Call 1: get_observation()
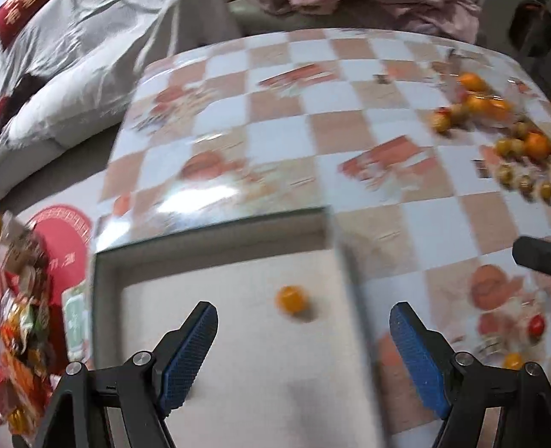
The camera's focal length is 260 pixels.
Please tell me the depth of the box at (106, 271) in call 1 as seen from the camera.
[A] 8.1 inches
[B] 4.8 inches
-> [A] 8.1 inches
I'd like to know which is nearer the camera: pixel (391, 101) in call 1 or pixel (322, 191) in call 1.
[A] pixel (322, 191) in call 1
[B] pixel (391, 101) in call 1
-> [A] pixel (322, 191) in call 1
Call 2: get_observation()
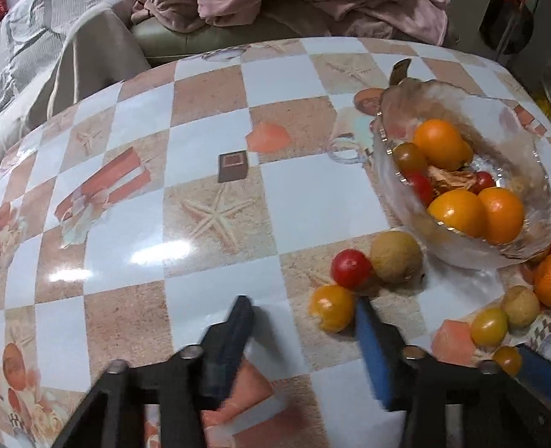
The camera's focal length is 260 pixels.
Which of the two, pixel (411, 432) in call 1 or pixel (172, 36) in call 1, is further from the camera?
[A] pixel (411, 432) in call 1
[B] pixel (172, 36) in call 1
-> [B] pixel (172, 36) in call 1
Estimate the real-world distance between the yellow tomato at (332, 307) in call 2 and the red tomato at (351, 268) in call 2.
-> 0.8 inches
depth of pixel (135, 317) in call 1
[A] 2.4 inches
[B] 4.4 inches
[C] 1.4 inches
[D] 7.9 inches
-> [D] 7.9 inches
